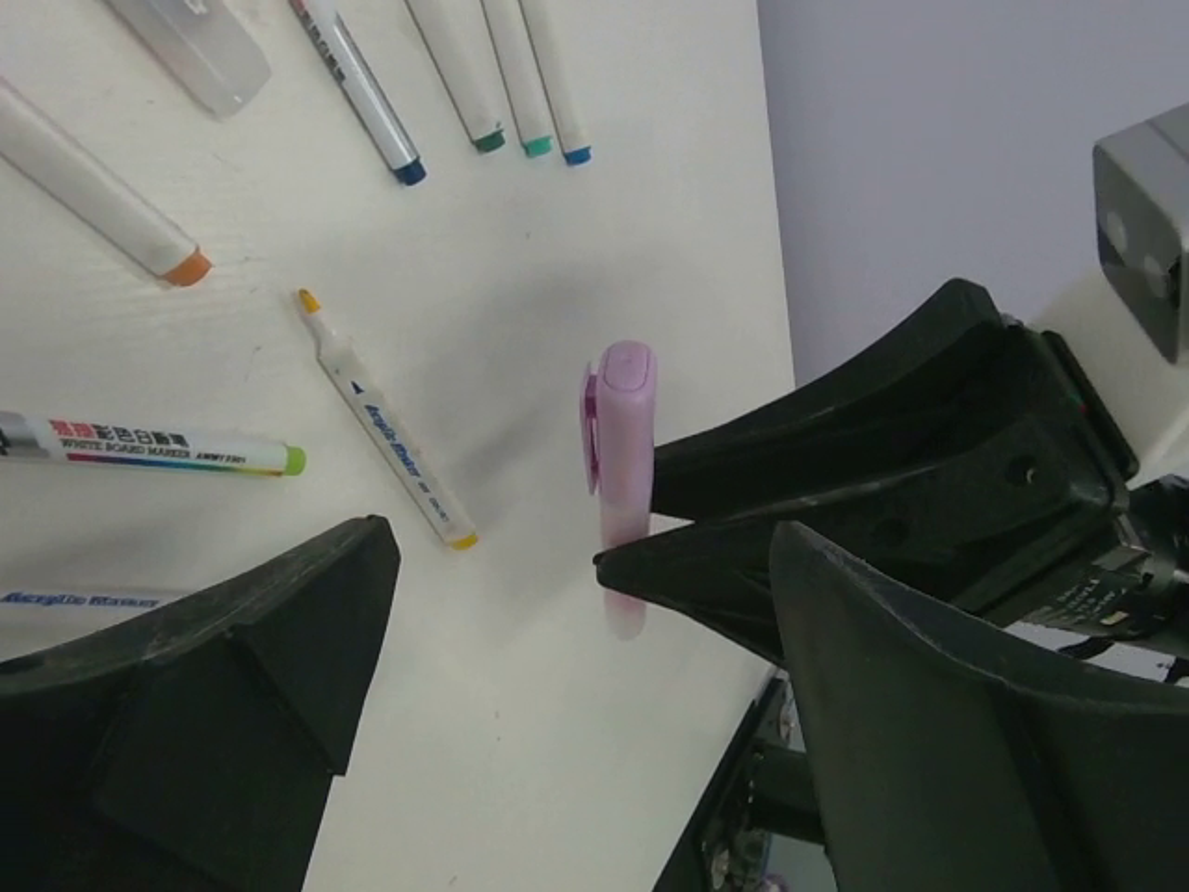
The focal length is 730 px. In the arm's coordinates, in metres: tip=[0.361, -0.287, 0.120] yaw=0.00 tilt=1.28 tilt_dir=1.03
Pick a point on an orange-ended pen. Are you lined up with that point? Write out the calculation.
Orange-ended pen: at (34, 144)
Spot straight below the gripper: (246, 522)
Gap right in the picture ≈ -0.060 m
Gap up in the picture ≈ 0.083 m
Picture right, in the arm's axes = (cos(yaw), sin(yaw)) = (cos(0.00), sin(0.00)) = (1.000, 0.000)
Picture up, in the arm's axes = (-sin(yaw), cos(yaw)) = (0.000, 1.000)
Move = gap right × picture right + gap up × picture up = -0.060 × (1.000, 0.000) + 0.083 × (0.000, 1.000) = (-0.060, 0.083) m
New position = tip + move = (0.361, -0.287) + (-0.060, 0.083) = (0.301, -0.204) m
Length of the move = √((-0.060)² + 0.083²) = 0.102 m
Lined up (within 0.02 m)? 0.102 ≥ 0.02, so no
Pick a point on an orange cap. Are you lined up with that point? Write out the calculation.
Orange cap: at (195, 264)
Spot straight below the gripper: (246, 522)
Gap right in the picture ≈ -0.024 m
Gap up in the picture ≈ 0.066 m
Picture right, in the arm's axes = (cos(yaw), sin(yaw)) = (cos(0.00), sin(0.00)) = (1.000, 0.000)
Picture up, in the arm's axes = (-sin(yaw), cos(yaw)) = (0.000, 1.000)
Move = gap right × picture right + gap up × picture up = -0.024 × (1.000, 0.000) + 0.066 × (0.000, 1.000) = (-0.024, 0.066) m
New position = tip + move = (0.361, -0.287) + (-0.024, 0.066) = (0.337, -0.221) m
Length of the move = √((-0.024)² + 0.066²) = 0.070 m
Lined up (within 0.02 m)? 0.070 ≥ 0.02, so no
